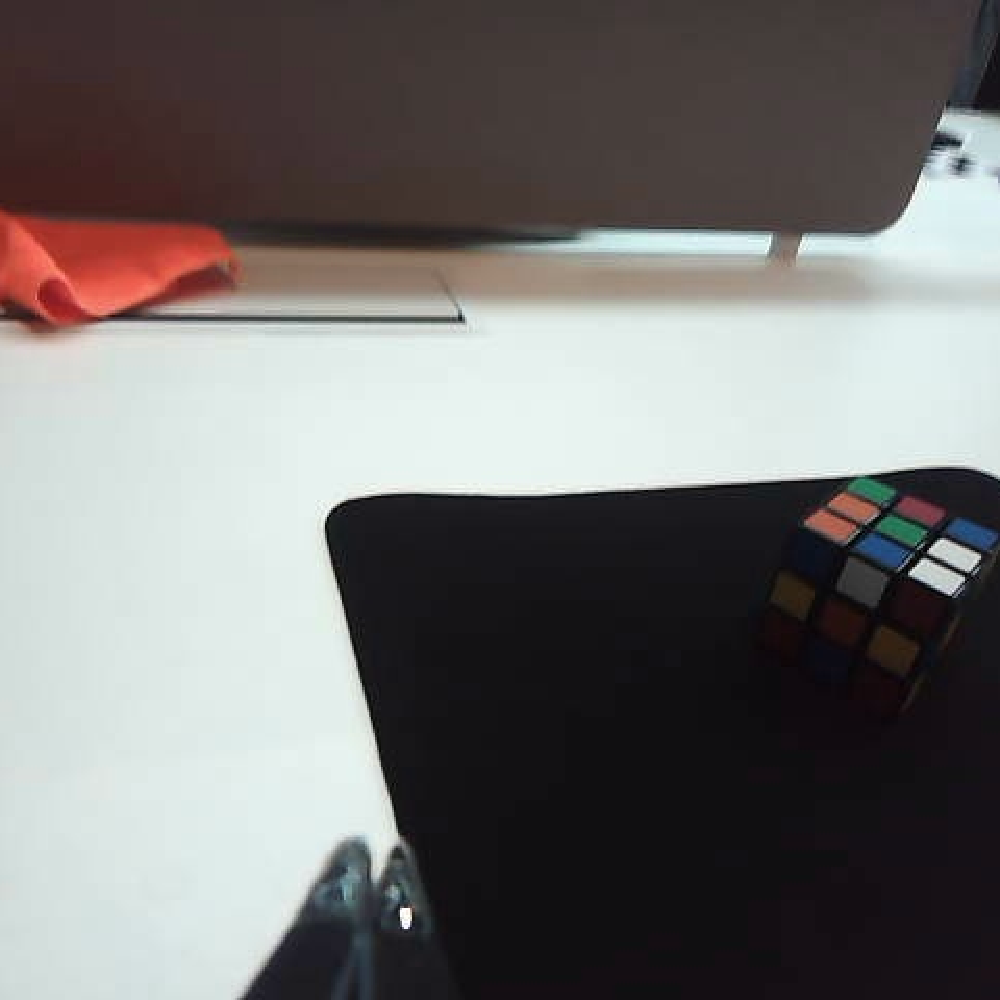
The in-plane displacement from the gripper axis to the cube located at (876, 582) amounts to 15 centimeters to the right and 10 centimeters down.
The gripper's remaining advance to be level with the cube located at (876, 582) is 21 centimeters.
